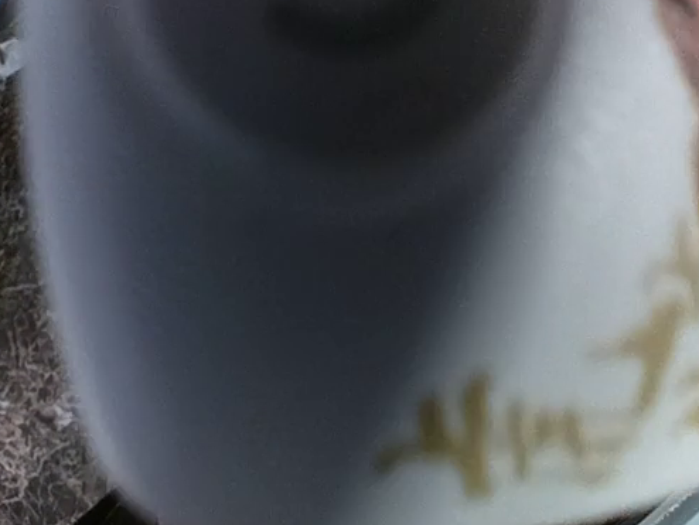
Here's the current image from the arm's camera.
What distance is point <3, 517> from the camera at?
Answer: 13.3 cm
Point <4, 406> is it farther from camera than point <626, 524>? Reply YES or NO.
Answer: NO
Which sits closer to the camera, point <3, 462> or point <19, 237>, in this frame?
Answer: Point <19, 237>
